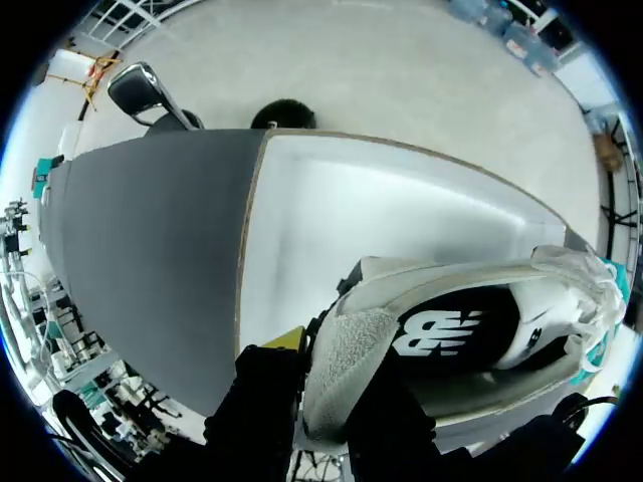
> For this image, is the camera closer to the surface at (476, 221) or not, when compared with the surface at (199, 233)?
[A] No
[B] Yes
[B]
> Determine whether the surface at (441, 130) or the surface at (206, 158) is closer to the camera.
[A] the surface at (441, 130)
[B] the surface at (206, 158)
[B]
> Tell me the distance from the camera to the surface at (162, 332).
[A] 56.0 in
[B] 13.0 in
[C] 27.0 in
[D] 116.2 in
[B]
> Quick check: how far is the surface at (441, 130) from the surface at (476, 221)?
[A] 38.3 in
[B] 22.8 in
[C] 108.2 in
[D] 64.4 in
[A]
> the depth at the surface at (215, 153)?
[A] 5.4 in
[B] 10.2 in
[B]
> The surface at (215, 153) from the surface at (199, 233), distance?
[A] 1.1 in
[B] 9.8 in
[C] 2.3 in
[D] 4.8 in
[D]
